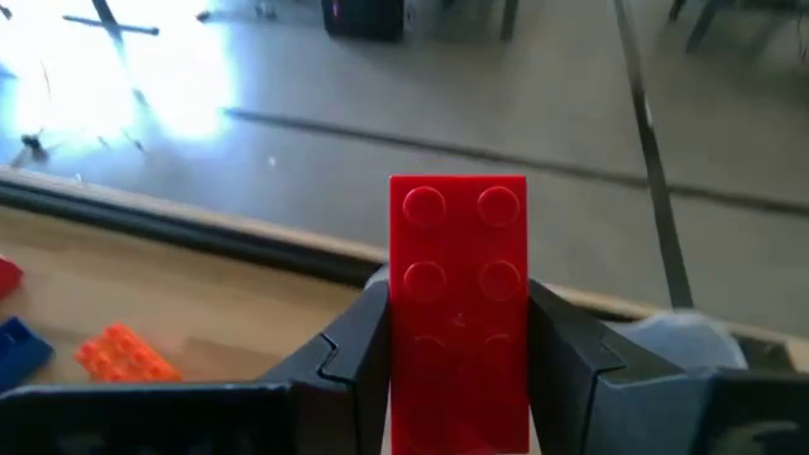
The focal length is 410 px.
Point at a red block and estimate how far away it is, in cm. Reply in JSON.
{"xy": [459, 235], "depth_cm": 8.9}
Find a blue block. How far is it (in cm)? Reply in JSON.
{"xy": [27, 353], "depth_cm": 26.3}
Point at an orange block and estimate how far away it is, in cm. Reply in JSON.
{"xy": [119, 359], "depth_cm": 25.9}
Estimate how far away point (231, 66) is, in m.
2.389
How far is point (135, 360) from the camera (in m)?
0.258
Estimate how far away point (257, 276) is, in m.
0.332
